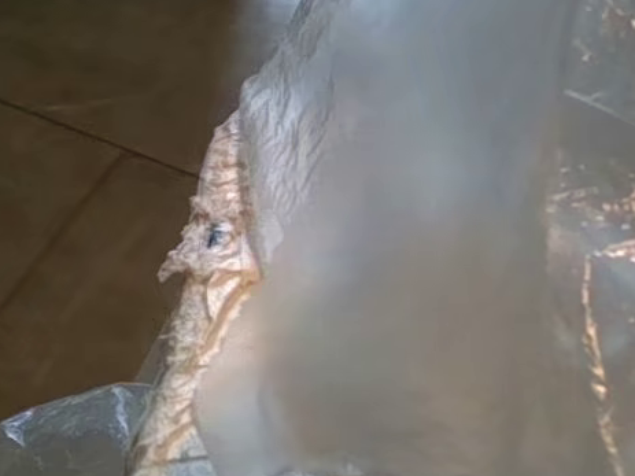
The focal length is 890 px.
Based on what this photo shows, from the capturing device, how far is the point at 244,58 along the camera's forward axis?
110.1 cm

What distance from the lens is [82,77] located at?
107.9 cm

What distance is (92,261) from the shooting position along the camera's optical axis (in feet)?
3.008

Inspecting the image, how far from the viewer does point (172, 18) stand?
3.762 feet

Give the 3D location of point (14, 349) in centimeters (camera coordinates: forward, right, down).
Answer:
(85.2, -29.7, 10.8)

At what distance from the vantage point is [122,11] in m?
1.158

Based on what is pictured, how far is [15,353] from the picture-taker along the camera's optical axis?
85.0cm

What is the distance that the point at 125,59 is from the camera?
110.2 centimetres

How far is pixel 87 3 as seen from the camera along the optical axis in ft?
3.821

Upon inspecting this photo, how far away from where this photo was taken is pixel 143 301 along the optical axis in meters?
0.887

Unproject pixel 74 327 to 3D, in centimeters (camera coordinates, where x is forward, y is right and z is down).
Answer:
(86.9, -24.1, 8.8)
